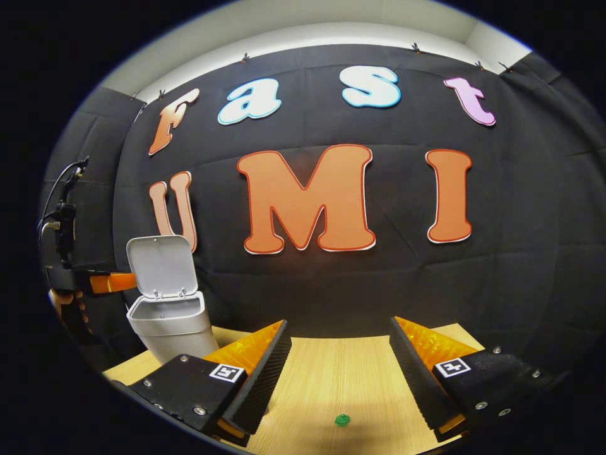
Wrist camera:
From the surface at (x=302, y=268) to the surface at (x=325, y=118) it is 59.6 centimetres.
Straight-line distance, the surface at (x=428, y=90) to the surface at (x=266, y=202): 82.5 centimetres.
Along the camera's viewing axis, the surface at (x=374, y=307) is 64.9 centimetres out.
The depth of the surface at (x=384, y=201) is 60.4 centimetres.
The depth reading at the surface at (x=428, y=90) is 51.2 centimetres.
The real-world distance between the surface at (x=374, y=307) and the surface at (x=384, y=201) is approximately 43.1 centimetres.
